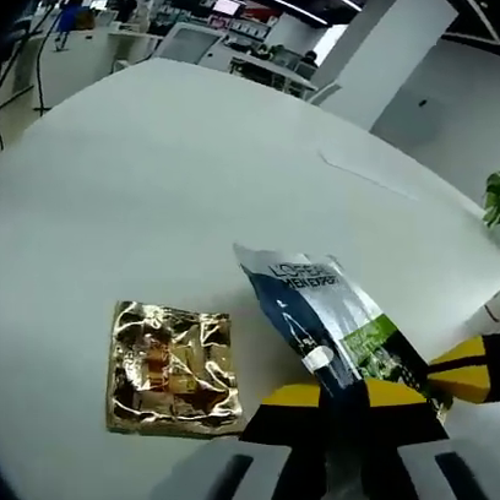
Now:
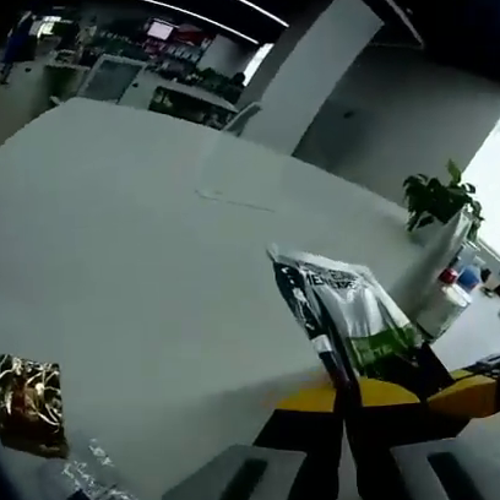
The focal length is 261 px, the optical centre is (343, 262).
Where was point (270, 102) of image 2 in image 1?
[347, 82]
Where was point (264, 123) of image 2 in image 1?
[341, 102]
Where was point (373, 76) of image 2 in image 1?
[447, 67]
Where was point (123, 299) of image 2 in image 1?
[289, 251]
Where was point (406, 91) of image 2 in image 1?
[480, 85]
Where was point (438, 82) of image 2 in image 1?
out of view
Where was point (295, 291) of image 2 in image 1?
moved
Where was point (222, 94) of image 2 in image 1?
[295, 71]
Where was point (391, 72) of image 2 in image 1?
[466, 65]
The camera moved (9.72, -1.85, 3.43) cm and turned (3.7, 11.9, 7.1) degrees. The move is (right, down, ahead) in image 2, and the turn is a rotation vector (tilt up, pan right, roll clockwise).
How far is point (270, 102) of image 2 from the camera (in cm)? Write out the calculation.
Same point in image 1: (347, 82)
Lens distortion: too large to triangulate
Depth by eye ≈ 230.2 cm
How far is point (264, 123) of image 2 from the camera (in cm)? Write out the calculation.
Same point in image 1: (341, 102)
Lens distortion: too large to triangulate
Depth by eye ≈ 243.8 cm
